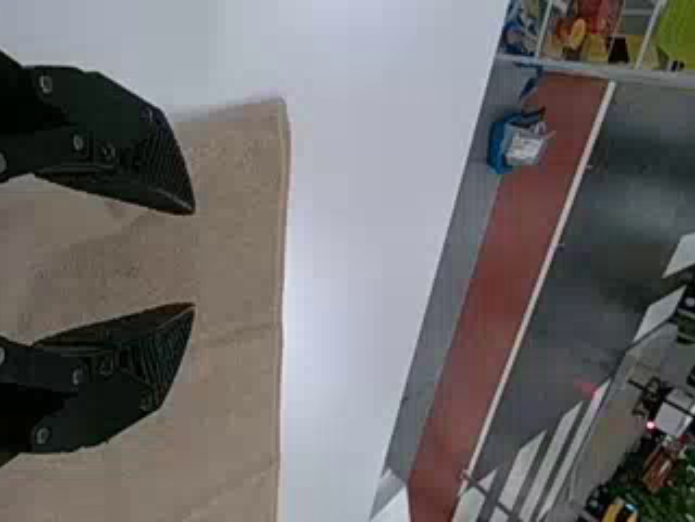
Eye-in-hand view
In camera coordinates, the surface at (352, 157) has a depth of 428 millimetres.
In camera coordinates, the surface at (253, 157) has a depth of 359 millimetres.
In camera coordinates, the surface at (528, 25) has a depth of 1443 millimetres.
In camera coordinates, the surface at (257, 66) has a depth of 334 millimetres.
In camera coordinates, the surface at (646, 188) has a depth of 3809 millimetres.
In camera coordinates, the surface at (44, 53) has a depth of 251 millimetres.
